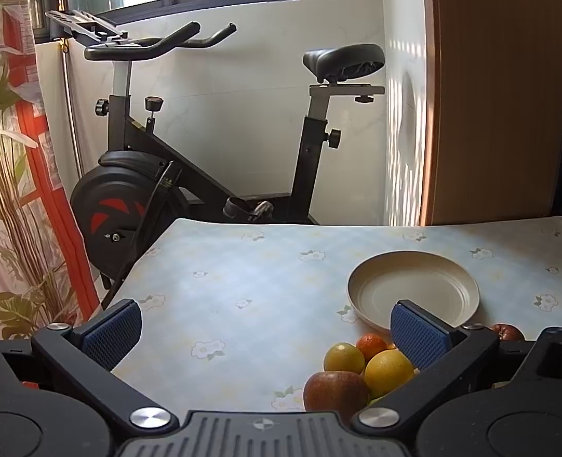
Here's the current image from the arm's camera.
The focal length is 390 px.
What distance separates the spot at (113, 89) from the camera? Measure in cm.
101.3
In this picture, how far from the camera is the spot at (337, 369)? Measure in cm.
40.5
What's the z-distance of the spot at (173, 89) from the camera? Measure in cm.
128.0
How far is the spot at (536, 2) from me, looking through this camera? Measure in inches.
20.8
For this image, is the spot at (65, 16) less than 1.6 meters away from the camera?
yes
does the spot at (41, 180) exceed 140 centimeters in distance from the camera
no
